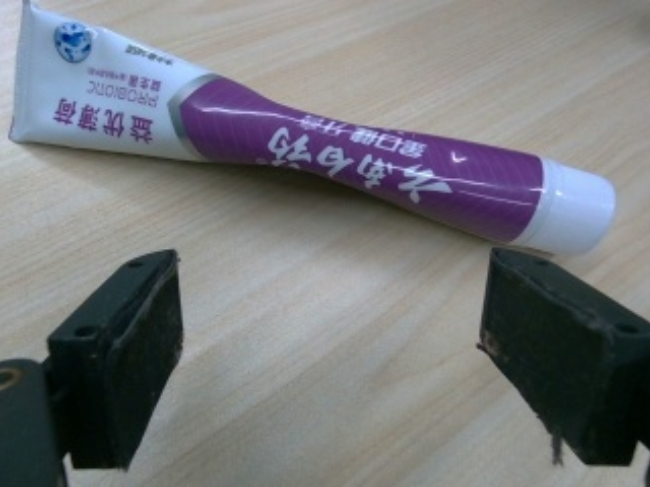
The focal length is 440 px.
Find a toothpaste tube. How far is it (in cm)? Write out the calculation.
Location: (110, 96)
Edges: (17, 70), (594, 245)
Size in the image = sqrt((594 - 17)^2 + (245 - 70)^2) = 603 px
Physical size: about 19.4 cm
Depth = focal length * physical size / size in the image = 440 * 19.4 / 603 = 14.2 cm
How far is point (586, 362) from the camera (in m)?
0.07
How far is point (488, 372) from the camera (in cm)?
12.9
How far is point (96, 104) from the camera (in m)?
0.14
